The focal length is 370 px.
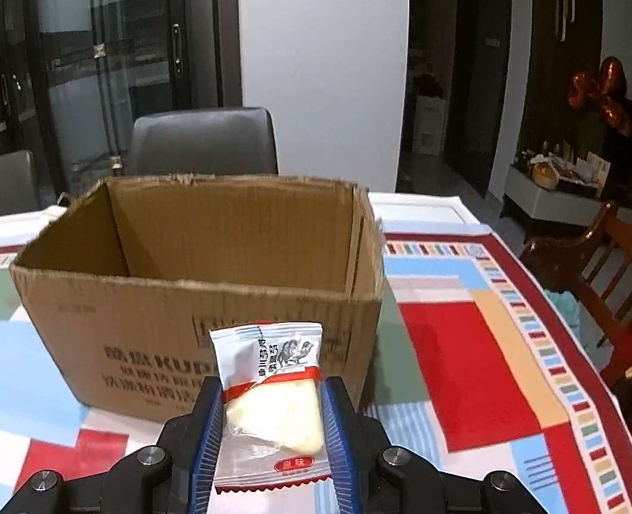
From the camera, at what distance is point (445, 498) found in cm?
5.7

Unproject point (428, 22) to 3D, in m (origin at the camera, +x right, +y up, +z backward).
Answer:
(1.199, 2.366, -3.030)

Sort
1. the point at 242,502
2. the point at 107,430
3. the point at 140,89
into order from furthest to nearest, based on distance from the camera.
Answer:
the point at 140,89 > the point at 107,430 > the point at 242,502

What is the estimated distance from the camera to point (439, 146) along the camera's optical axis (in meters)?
3.326

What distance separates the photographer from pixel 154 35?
44.08 inches

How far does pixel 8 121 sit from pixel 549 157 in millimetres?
2958

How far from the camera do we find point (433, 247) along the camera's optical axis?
511mm

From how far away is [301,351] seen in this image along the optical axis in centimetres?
12.5

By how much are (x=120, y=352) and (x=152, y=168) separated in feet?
2.441

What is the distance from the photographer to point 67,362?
213 mm

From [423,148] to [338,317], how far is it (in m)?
3.507

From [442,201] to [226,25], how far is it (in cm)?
95.7

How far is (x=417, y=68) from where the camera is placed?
3.247 m

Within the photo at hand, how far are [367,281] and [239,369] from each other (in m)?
0.117

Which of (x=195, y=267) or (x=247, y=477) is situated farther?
(x=195, y=267)

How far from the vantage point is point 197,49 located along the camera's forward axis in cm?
116.3

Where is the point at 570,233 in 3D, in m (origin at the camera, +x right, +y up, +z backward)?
(1.753, 0.198, -2.074)

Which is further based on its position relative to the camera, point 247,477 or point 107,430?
point 107,430

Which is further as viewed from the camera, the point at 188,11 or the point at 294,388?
the point at 188,11

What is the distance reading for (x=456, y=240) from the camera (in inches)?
20.93

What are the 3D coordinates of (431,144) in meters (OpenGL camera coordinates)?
(1.128, 1.087, -3.322)

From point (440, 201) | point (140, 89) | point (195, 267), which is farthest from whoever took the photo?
point (140, 89)

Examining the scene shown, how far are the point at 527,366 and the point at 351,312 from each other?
269 mm
